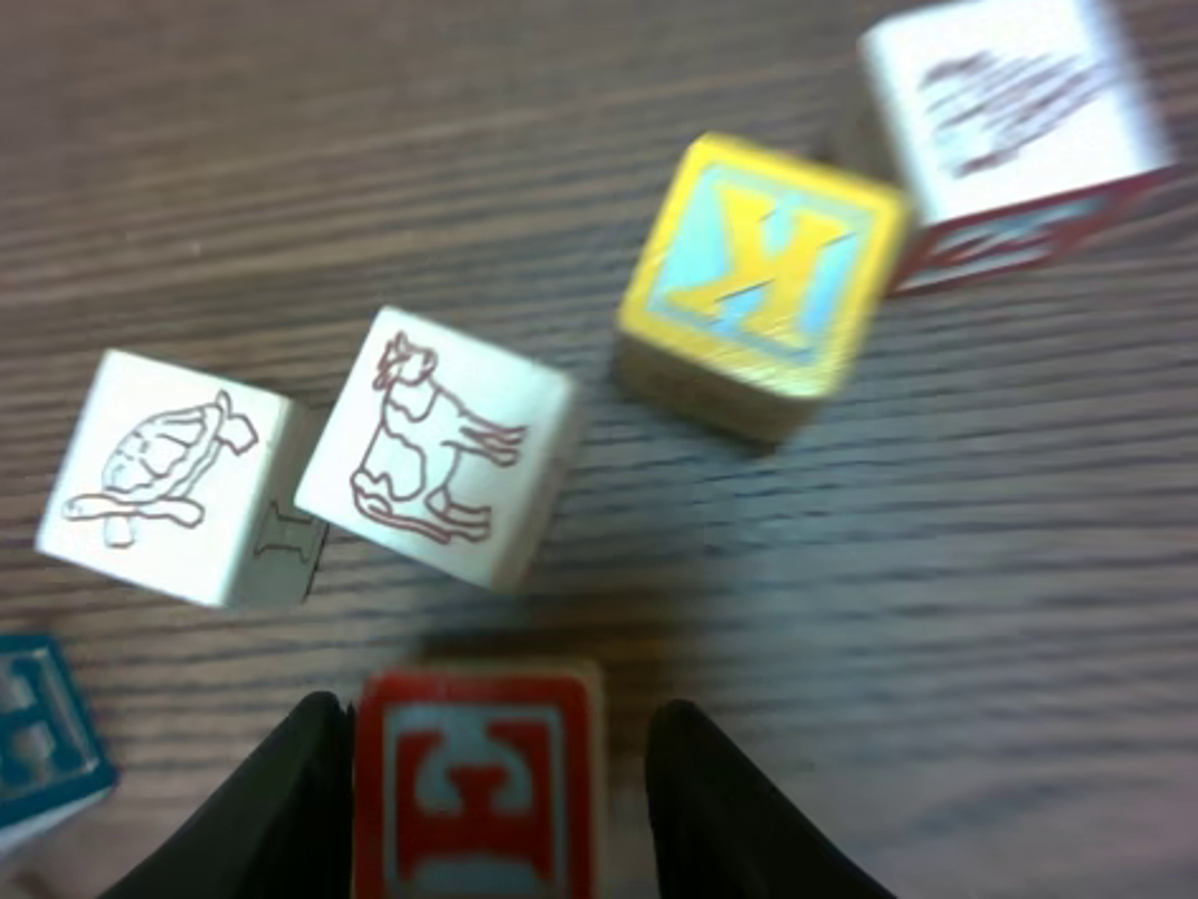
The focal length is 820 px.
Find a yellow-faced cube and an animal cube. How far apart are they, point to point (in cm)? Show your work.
Yellow-faced cube: at (776, 239), depth ≈ 10.7 cm
Animal cube: at (173, 517), depth ≈ 11.2 cm
Gap in the image plane ≈ 8.9 cm
Depth gap = 11.2 - 10.7 = 0.5 cm
Distance = √(gap in the image plane² + depth gap²) = √(8.9² + 0.5²) = 8.9 cm
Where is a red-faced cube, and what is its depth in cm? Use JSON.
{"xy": [477, 826], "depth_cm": 8.4}
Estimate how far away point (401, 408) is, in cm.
11.0
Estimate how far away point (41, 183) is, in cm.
16.0
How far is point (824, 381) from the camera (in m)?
0.10
